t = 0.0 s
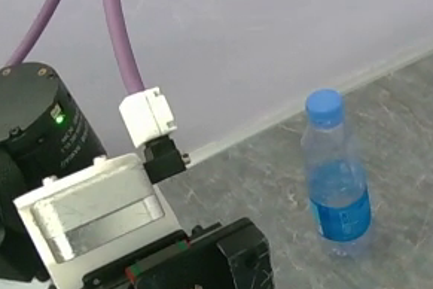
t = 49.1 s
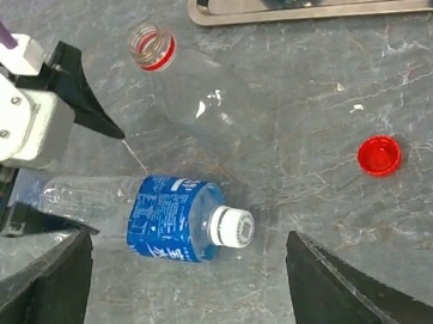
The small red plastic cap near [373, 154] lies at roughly 13.8 inches from the camera.
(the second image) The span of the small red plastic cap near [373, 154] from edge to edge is 1.2 inches.
